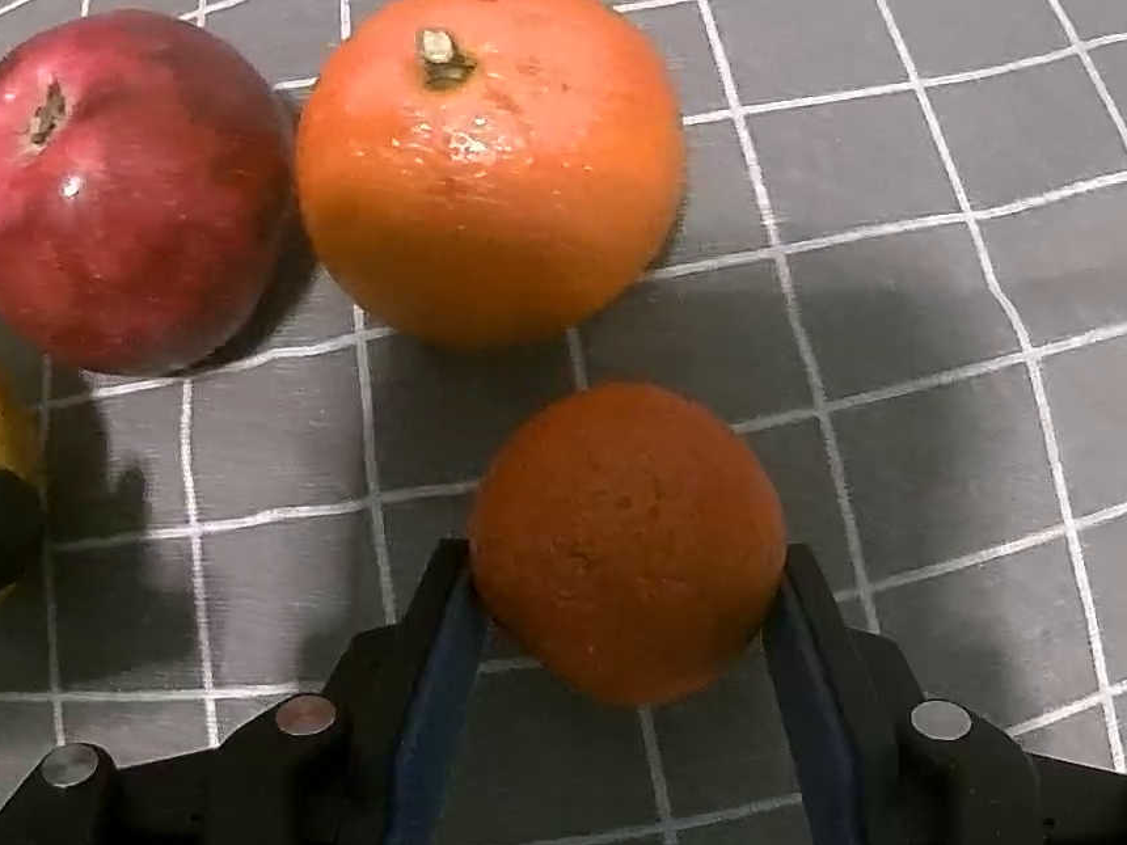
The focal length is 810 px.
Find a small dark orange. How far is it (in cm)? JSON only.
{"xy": [627, 528], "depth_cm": 9.6}
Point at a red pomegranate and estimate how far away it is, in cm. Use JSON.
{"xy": [126, 194], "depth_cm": 10.4}
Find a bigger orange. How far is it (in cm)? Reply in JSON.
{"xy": [489, 161], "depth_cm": 10.5}
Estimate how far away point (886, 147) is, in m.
0.15
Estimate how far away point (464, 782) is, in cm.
12.2
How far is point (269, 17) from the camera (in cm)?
17.3
